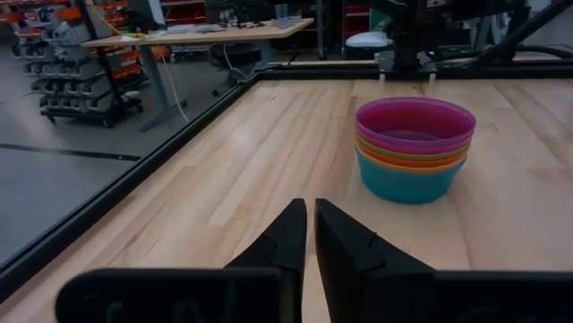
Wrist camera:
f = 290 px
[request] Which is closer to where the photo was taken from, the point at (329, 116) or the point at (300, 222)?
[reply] point at (300, 222)
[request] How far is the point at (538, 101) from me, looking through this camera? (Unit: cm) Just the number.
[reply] 50.0
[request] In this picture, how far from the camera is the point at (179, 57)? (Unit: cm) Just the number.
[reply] 551.7
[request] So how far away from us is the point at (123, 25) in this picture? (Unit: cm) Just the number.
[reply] 308.4
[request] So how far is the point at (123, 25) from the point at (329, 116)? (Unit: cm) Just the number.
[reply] 344.7
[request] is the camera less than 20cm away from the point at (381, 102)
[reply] No.
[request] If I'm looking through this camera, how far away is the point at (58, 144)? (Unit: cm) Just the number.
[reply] 288.2
